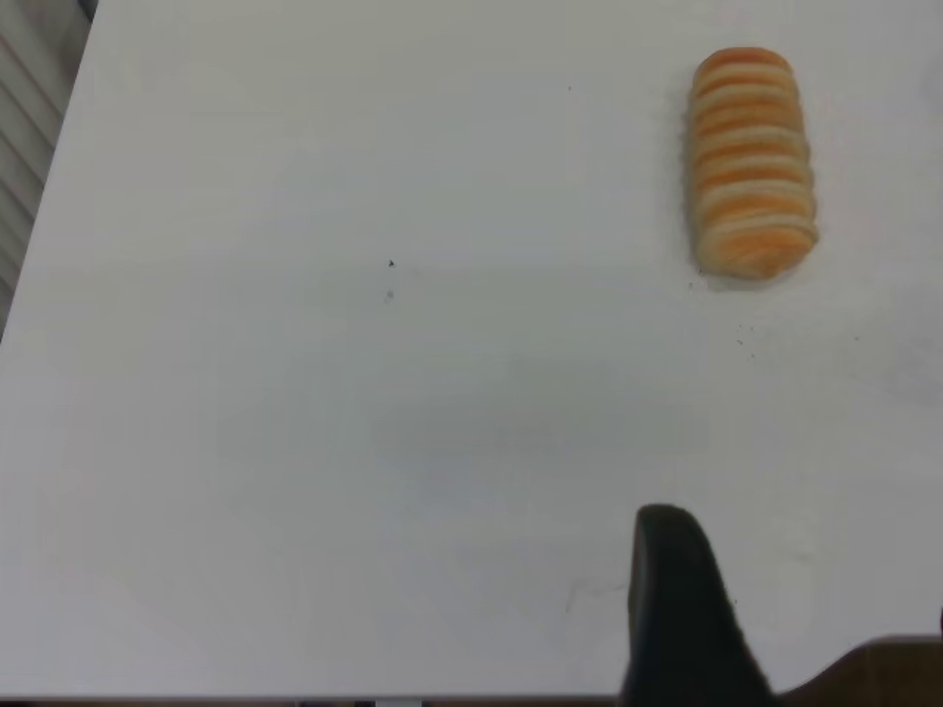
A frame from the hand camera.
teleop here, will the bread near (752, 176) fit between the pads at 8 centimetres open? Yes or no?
yes
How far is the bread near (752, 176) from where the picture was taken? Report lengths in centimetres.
47.4 centimetres
